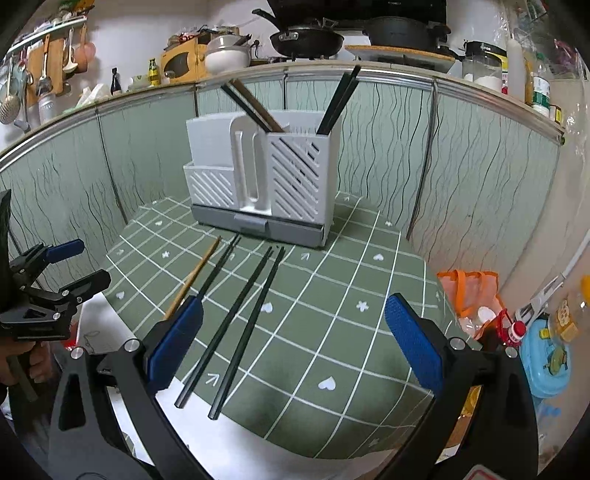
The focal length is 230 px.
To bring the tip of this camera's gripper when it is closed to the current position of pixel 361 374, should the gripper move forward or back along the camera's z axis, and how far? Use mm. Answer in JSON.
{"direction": "forward", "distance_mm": 51}

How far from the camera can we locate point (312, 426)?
0.141 meters

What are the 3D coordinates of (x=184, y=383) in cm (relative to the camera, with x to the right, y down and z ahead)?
(-10.6, 14.4, 16.9)

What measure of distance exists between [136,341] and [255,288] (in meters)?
0.209

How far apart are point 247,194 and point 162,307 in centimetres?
20.0

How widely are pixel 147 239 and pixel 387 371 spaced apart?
421 millimetres

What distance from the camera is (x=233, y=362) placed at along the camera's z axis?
0.191 meters

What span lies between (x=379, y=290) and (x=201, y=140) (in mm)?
343

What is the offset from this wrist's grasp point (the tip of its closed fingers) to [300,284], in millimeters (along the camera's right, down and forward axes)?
(9, 24, 149)

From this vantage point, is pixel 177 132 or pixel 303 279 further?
pixel 177 132

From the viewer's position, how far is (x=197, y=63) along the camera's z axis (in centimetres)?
86.7

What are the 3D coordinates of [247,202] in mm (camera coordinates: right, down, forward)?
(-70, -52, 348)

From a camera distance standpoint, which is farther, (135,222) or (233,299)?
(135,222)

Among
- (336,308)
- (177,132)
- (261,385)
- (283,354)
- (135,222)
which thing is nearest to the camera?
(261,385)

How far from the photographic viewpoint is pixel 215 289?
10.63 inches

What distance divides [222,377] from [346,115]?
664 mm

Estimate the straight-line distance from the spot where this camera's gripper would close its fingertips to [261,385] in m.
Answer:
0.115

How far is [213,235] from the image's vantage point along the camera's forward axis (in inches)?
14.31

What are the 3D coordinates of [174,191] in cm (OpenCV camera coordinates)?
(-51.6, -19.6, 88.5)

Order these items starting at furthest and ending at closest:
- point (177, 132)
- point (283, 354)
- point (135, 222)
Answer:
point (177, 132), point (135, 222), point (283, 354)

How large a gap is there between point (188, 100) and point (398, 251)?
3.182 ft

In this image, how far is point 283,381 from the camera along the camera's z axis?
17.8cm

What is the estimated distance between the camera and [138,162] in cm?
68.3

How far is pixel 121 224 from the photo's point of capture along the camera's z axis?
27.07 inches

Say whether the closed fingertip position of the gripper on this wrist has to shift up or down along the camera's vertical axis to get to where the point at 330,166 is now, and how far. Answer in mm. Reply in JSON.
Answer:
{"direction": "up", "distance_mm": 123}

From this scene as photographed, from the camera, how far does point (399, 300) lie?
10.2 centimetres

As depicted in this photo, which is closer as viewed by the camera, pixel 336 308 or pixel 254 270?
pixel 336 308
